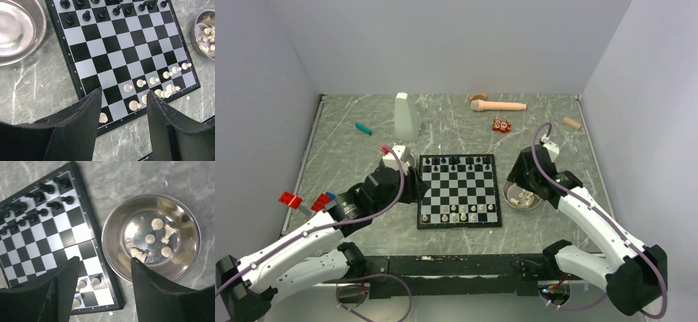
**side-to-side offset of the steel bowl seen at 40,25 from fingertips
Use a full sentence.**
The lateral offset of the steel bowl seen at 40,25 from the gripper fingertips is 14.6 cm left.

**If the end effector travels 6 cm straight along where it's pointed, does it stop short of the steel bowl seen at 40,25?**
yes

